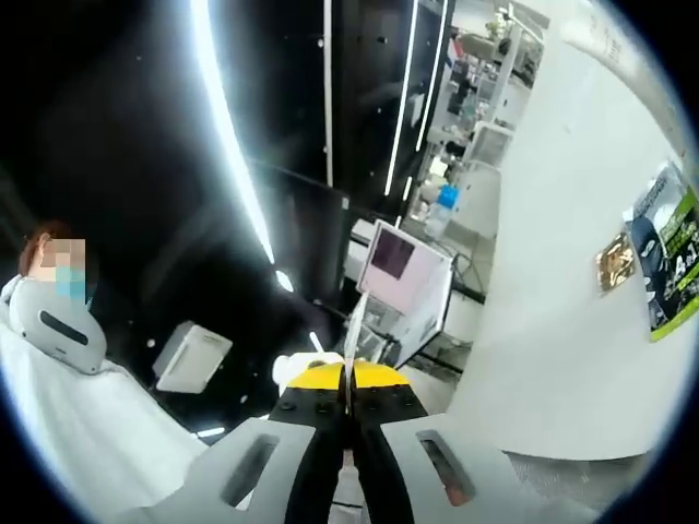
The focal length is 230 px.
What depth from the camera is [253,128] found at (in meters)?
1.916

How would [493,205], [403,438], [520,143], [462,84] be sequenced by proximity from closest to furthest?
1. [403,438]
2. [520,143]
3. [493,205]
4. [462,84]

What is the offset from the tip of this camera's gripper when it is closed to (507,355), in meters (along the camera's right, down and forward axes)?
(0.271, 0.108, 0.182)

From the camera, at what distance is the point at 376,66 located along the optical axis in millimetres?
2680

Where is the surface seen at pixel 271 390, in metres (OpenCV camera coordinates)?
(-1.482, 2.532, 3.898)

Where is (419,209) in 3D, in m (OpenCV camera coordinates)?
(1.518, -1.101, 4.542)

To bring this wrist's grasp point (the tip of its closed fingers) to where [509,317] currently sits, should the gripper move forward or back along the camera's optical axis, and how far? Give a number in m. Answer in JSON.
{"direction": "forward", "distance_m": 0.244}

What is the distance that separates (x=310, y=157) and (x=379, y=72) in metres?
1.998

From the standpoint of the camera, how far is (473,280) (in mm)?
2787

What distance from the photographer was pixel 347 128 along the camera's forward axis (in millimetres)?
3105

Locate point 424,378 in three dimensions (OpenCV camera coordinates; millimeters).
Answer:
(545, 814, 1412)

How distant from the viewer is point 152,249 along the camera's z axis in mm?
1519

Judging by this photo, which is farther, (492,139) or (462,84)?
(462,84)

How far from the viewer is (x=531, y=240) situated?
39.4 cm

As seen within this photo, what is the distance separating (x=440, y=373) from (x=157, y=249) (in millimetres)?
2630

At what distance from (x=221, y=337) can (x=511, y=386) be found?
9.476 feet

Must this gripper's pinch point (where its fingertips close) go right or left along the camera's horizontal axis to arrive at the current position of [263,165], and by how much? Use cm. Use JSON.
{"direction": "left", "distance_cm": 25.6}

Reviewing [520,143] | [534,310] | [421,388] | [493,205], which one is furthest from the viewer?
[493,205]

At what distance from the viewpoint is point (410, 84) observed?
3.425 metres

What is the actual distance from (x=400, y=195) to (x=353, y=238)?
4.743m

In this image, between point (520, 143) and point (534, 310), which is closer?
point (534, 310)

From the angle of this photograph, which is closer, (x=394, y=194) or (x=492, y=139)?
(x=492, y=139)

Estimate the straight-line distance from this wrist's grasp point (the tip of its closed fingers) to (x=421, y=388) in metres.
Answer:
1.561

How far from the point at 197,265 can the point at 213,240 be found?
0.324 meters

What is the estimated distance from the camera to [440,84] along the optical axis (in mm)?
3194

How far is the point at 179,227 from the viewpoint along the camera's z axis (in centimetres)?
172.4

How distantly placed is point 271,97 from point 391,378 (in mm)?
2602
